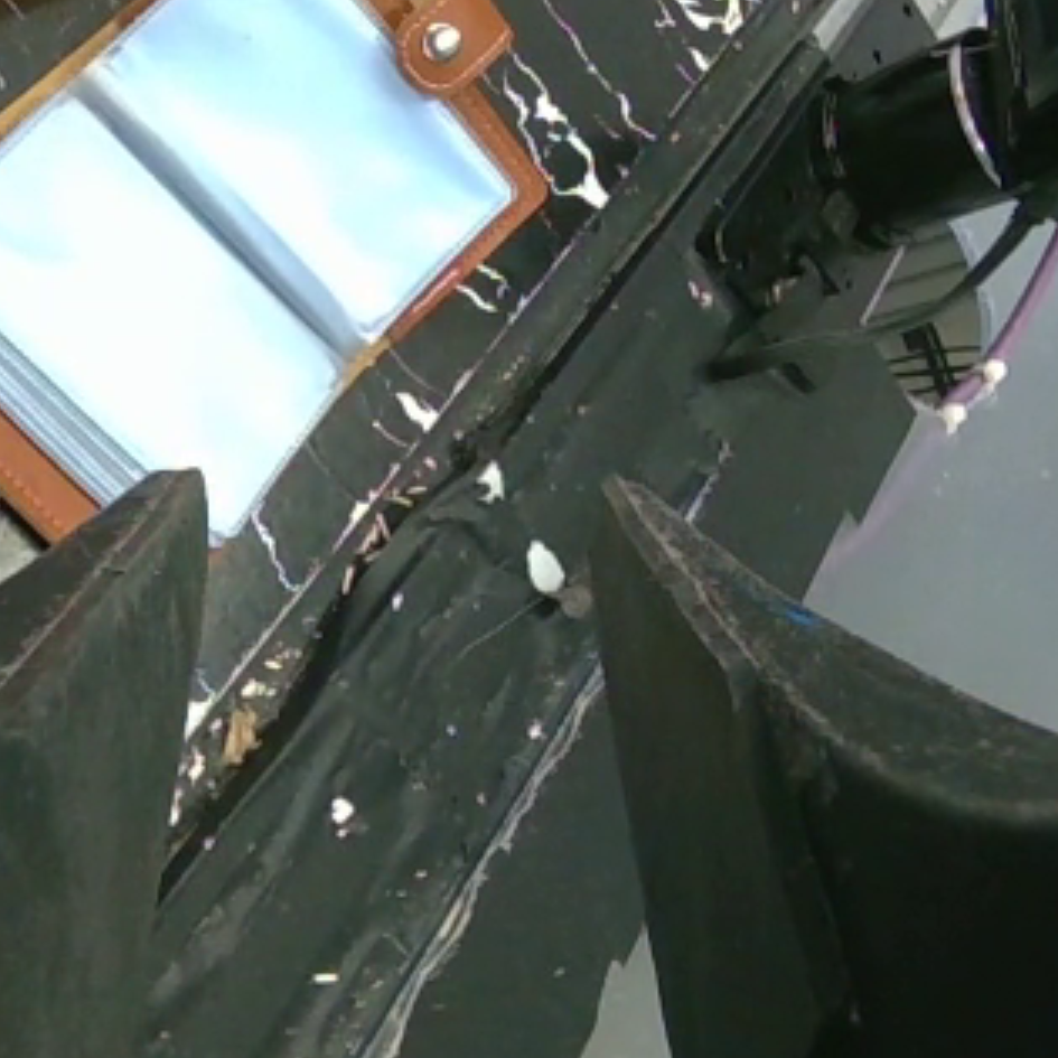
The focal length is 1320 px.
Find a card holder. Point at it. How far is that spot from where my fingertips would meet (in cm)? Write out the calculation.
Where the fingertips would meet: at (395, 507), depth ≈ 14.9 cm
Card holder: at (149, 183), depth ≈ 30.1 cm
Ahead = object depth − fingertip depth = 30.1 − 14.9 = 15.2 cm
Right of the fingertips ≈ -5.8 cm
Down from the fingertips ≈ -5.6 cm
Distance = √(ahead² + right² + down²) = √(15.2² + (-5.8)² + (-5.6)²) = 17.2 cm
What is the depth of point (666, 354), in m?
0.421
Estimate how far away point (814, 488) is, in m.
0.447
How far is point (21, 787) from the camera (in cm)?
7.8
